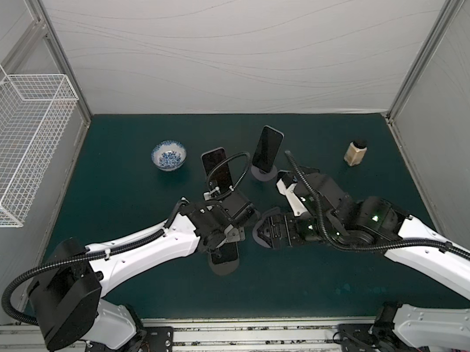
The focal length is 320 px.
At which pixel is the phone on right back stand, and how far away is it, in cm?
(269, 143), 110.1 cm
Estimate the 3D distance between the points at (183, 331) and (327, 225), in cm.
48.6
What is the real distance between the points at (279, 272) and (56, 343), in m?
0.575
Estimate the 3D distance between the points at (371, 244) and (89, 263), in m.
0.410
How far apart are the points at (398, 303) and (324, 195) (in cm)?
34.9
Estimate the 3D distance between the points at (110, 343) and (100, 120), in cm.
84.4
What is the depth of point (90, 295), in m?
0.406
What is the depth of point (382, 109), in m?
1.273
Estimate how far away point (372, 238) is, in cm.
48.9
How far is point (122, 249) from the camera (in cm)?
46.4
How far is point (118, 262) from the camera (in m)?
0.459
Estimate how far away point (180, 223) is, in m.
0.561
